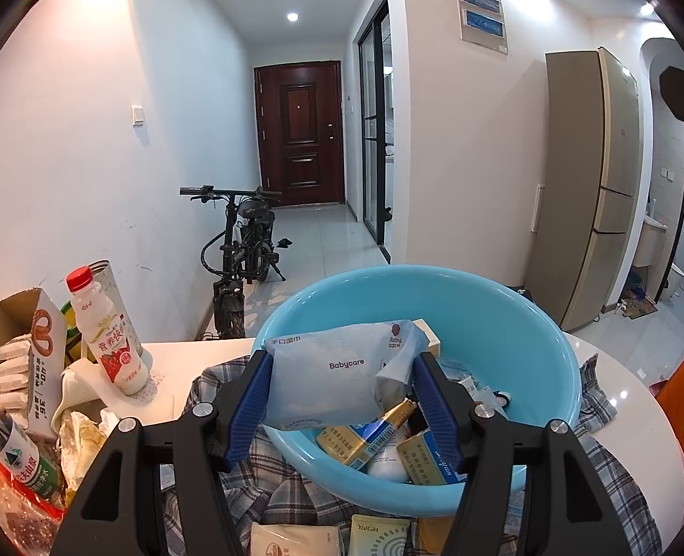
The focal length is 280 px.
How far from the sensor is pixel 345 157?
3592 millimetres

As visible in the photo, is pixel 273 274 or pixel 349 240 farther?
pixel 349 240

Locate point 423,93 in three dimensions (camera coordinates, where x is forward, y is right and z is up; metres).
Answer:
(1.104, 0.403, 0.915)

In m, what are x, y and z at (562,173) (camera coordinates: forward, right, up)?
(1.162, 1.311, 0.629)

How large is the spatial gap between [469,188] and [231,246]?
128.7cm

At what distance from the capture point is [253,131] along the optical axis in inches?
121.50

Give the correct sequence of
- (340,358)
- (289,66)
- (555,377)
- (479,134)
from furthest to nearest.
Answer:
(289,66) > (479,134) > (555,377) > (340,358)

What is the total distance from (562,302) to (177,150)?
8.024 ft

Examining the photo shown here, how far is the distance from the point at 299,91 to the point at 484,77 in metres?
2.841

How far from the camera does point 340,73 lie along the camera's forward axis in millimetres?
3010

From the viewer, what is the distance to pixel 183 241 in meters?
1.354

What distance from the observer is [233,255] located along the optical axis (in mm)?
1243

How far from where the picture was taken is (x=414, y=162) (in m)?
1.282

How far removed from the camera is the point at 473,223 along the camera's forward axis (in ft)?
4.823

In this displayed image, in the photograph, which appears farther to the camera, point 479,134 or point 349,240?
point 349,240

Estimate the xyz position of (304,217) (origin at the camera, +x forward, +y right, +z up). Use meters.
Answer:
(3.461, -0.482, 0.778)

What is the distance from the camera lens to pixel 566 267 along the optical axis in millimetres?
1258

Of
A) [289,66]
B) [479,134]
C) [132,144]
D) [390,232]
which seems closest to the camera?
[132,144]

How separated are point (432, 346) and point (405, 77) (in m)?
1.383

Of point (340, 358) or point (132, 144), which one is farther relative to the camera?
point (132, 144)

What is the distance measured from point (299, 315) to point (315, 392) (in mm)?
184

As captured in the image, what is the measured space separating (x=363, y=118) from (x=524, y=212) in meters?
1.908

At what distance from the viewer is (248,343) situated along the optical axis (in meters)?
0.401
